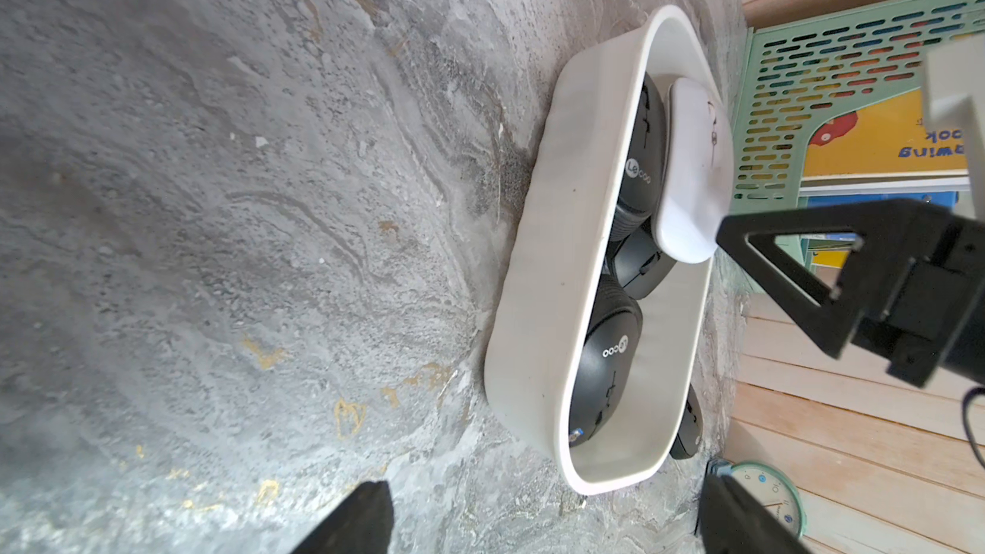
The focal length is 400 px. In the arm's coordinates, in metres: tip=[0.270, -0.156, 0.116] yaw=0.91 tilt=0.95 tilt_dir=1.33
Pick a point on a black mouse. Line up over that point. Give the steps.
Black mouse: at (617, 315)
Where the gripper would land: (342, 379)
Error right in the image ≈ 0.111 m
Error up in the image ≈ 0.012 m
Image right, in the arm's axes = (cos(yaw), sin(yaw)) = (cos(0.91), sin(0.91)) = (0.614, 0.790)
Image up, in the arm's axes = (-sin(yaw), cos(yaw)) = (-0.790, 0.614)
Move = error right × image right + error up × image up = 0.111 × (0.614, 0.790) + 0.012 × (-0.790, 0.614) = (0.059, 0.095) m
Goal = tip + move = (0.270, -0.156) + (0.059, 0.095) = (0.329, -0.061) m
Distance to move = √(0.059² + 0.095²) = 0.112 m
Lined up before moving (within 0.02 m)? 0.112 ≥ 0.02, so no
